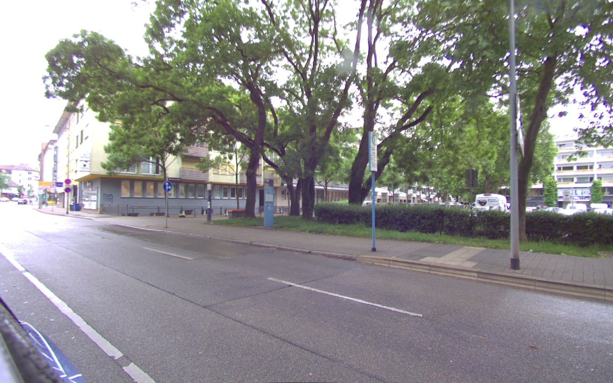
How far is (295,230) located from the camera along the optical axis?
49.0 feet

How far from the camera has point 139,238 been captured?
13.2m

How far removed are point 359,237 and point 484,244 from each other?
4.33 m

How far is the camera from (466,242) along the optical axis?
10318 millimetres

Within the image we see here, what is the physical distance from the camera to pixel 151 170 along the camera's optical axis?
3523 cm

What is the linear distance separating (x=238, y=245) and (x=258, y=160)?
31.5 ft

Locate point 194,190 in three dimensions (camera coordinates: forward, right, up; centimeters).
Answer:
(4033, -1357, 4)

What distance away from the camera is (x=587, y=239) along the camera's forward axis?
10.4 meters

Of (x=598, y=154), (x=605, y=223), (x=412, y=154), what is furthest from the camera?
(x=598, y=154)

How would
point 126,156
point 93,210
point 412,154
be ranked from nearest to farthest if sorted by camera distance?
point 412,154 → point 126,156 → point 93,210

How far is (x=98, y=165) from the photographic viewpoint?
30994 millimetres

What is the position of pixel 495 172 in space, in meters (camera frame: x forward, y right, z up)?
(51.47, 31.36, 2.84)

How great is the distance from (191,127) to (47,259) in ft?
57.6

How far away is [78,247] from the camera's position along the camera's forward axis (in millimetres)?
10261

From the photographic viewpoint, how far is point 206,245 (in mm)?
11415

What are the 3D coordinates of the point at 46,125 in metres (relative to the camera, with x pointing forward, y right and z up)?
(31.63, -25.36, 6.23)

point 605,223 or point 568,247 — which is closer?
point 568,247

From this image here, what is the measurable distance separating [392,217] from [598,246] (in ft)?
22.8

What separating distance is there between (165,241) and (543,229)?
45.8ft

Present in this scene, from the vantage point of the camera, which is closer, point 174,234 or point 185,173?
point 174,234

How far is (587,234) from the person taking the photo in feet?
34.1

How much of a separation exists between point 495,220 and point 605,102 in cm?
593

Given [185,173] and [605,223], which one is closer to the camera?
[605,223]
